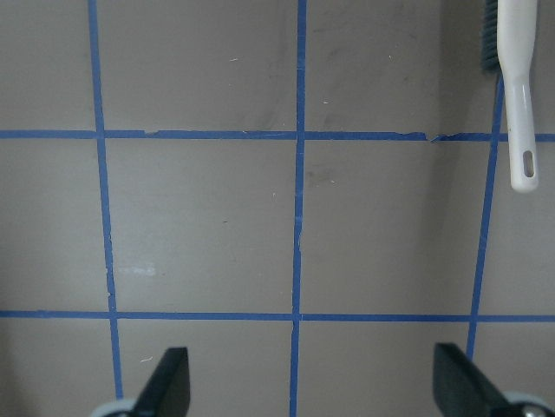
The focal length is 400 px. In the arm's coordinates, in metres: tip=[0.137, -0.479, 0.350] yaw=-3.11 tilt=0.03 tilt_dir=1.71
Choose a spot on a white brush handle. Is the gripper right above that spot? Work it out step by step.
White brush handle: at (517, 15)
Where the gripper would land: (290, 218)
Gap right in the image ≈ 0.236 m
Gap up in the image ≈ 0.217 m
Image right, in the arm's axes = (cos(yaw), sin(yaw)) = (cos(-3.11), sin(-3.11)) = (-1.000, -0.032)
Image up, in the arm's axes = (-sin(yaw), cos(yaw)) = (0.032, -1.000)
Move = gap right × image right + gap up × image up = 0.236 × (-1.000, -0.032) + 0.217 × (0.032, -1.000) = (-0.229, -0.225) m
New position = tip + move = (0.137, -0.479) + (-0.229, -0.225) = (-0.092, -0.704) m
Distance to move = √((-0.229)² + (-0.225)²) = 0.321 m
Lined up (within 0.02 m)? 0.321 ≥ 0.02, so no
